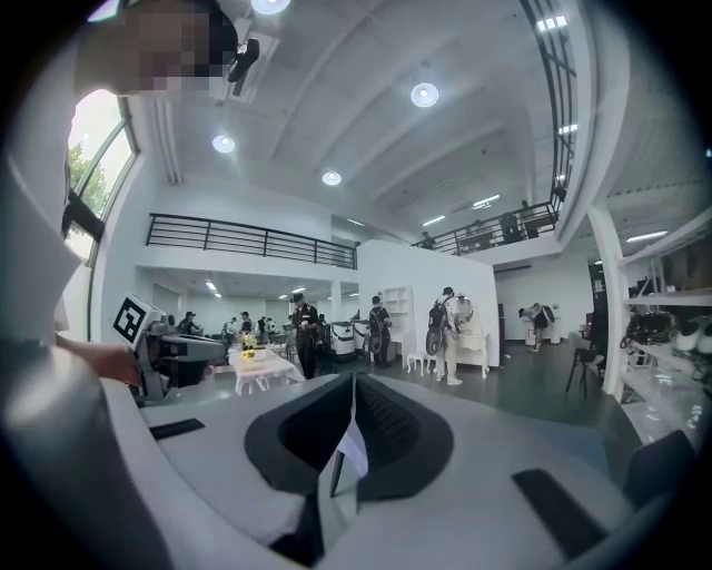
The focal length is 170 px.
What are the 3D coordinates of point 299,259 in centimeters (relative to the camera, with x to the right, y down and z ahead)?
(-163.0, -78.7, 459.0)

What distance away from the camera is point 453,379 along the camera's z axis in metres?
2.43

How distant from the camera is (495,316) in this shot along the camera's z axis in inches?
106.92

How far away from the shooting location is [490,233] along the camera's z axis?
410.3cm

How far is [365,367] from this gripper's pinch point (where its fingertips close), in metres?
4.00

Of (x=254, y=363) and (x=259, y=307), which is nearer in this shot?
(x=254, y=363)

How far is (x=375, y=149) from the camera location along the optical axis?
171.77 inches

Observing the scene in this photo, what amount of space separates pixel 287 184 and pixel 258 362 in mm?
5230

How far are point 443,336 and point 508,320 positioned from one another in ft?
11.82

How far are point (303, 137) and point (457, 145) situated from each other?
470.8cm

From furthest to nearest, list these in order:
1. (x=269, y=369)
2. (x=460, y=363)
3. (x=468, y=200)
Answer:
(x=468, y=200) → (x=460, y=363) → (x=269, y=369)

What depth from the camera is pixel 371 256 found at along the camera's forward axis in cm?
520.4

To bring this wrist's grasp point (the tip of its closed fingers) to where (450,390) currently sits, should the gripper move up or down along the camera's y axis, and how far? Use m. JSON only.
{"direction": "down", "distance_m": 1.594}

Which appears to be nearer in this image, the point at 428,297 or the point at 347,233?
the point at 428,297

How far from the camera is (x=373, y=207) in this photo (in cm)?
677.1

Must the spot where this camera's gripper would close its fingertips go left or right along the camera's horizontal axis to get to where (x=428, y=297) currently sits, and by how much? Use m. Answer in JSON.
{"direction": "right", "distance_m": 1.713}

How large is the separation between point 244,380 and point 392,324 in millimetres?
3584

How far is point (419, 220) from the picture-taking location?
807.1 cm

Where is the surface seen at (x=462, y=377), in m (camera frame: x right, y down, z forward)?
(1.951, 1.677, 2.594)

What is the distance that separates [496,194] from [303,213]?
7.84 metres

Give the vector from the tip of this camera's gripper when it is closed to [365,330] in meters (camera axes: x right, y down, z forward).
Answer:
(0.242, 1.149, 4.544)

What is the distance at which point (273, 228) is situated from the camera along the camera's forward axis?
4.32m

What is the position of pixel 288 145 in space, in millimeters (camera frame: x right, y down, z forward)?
(-2024, -4216, 3873)

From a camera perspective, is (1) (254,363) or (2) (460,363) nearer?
(1) (254,363)

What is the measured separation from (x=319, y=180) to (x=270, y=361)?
234.42 inches

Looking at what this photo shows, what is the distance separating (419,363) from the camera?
3.64 m

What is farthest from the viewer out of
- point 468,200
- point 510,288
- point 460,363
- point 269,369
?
point 468,200
